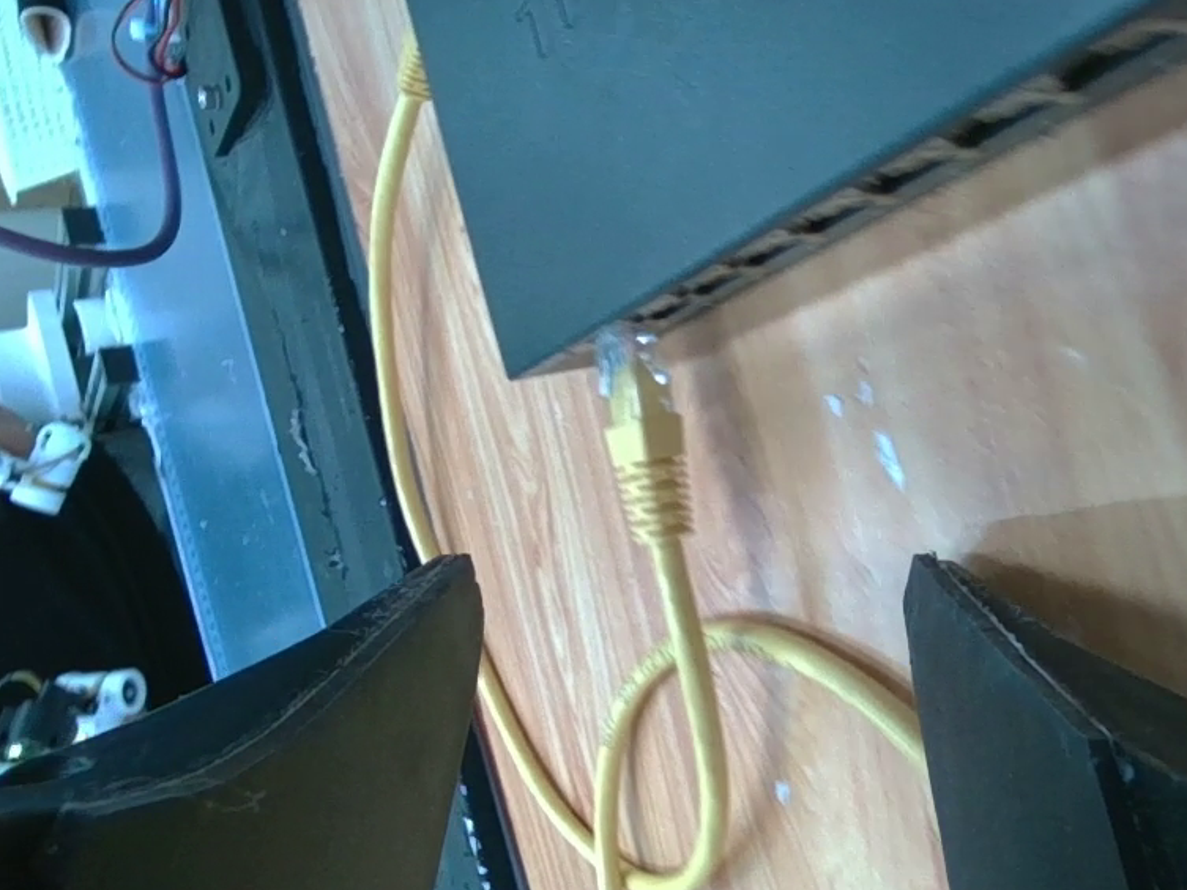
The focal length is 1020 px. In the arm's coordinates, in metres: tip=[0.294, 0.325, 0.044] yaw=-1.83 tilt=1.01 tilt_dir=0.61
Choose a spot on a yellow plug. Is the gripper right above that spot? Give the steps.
Yellow plug: at (645, 427)
Where the gripper would land: (845, 530)
Offset right in the picture ~ -0.032 m
Offset up in the picture ~ 0.014 m
Picture right, in the arm's axes = (cos(yaw), sin(yaw)) = (cos(-1.83), sin(-1.83)) = (-0.256, -0.967)
Picture up, in the arm's axes = (-sin(yaw), cos(yaw)) = (0.967, -0.256)
Move = offset right * picture right + offset up * picture up = -0.032 * (-0.256, -0.967) + 0.014 * (0.967, -0.256) = (0.022, 0.027) m
New position = tip + move = (0.294, 0.325) + (0.022, 0.027) = (0.316, 0.352) m
Length of the move = sqrt(0.022**2 + 0.027**2) = 0.035 m
Lined up (within 0.02 m)? 0.035 >= 0.02, so no
